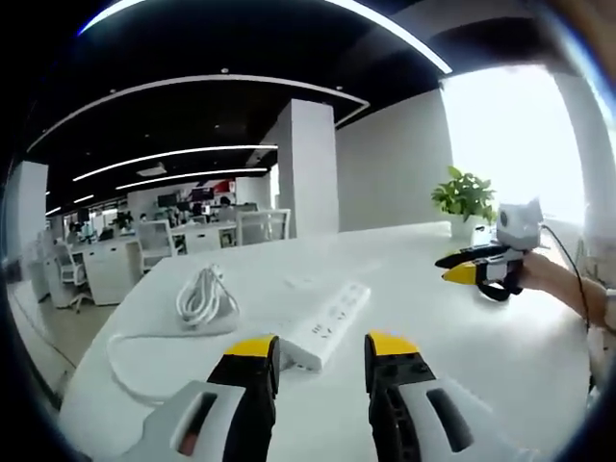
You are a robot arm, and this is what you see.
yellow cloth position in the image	Not in frame.
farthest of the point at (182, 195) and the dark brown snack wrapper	Not visible.
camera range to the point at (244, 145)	4.24 m.
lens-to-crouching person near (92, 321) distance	Can't see any crouching person.
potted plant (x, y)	(465, 197)
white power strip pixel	(329, 322)
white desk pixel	(452, 356)
